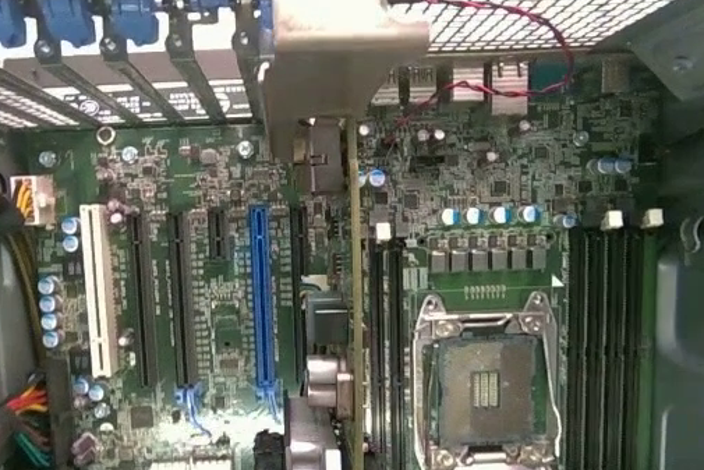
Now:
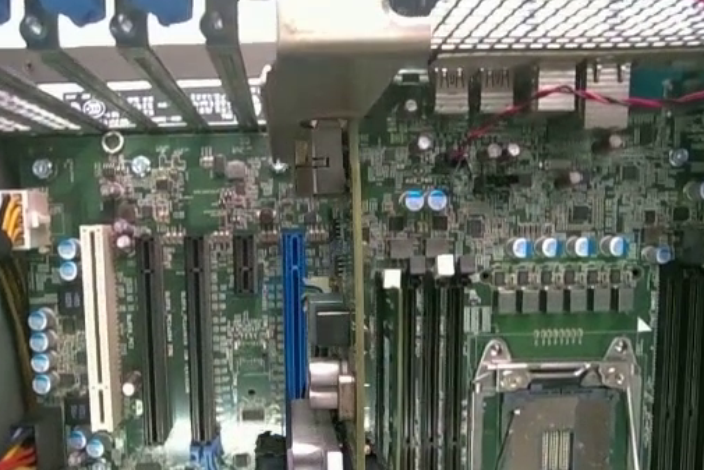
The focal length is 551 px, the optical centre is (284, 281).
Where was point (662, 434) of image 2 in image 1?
[575, 372]
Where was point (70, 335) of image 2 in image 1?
[73, 298]
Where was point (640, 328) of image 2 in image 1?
[554, 283]
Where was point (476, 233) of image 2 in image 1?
[412, 205]
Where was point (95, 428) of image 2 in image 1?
[96, 375]
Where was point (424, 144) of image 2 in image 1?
[364, 131]
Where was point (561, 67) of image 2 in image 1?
[471, 65]
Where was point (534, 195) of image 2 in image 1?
[461, 173]
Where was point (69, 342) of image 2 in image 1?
[72, 304]
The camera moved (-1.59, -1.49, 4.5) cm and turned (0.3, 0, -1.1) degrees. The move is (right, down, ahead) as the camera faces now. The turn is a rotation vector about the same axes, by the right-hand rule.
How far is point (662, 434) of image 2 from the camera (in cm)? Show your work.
In image 1: (575, 372)
Lens distortion: small
Without the rotation = (575, 372) rotated by (-0.3, 0, 1.1) degrees = (573, 381)
Shift in x = 573 − 662 = -89 px
Pixels from centre = 573 − 284 = 289 px
Depth = (focal length × move right − pixels from centre × move ahead) ÷ shift = (551 × (-1.59) − 289 × 4.5) ÷ (-89) = (-876.09 − 1300.5) ÷ (-89) = -2176.59 ÷ (-89) = 24.5 cm
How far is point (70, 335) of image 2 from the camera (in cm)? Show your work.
In image 1: (73, 298)
Lens distortion: small
Without the rotation = (73, 298) rotated by (-0.3, 0, 1.1) degrees = (73, 297)
Shift in y = 297 − 335 = -38 px
Pixels from centre = 297 − 281 = 16 px
Depth = (focal length × move down − pixels from centre × move ahead) ÷ shift = (551 × (-1.49) − 16 × 4.5) ÷ (-38) = (-820.99 − 72) ÷ (-38) = -892.99 ÷ (-38) = 23.5 cm
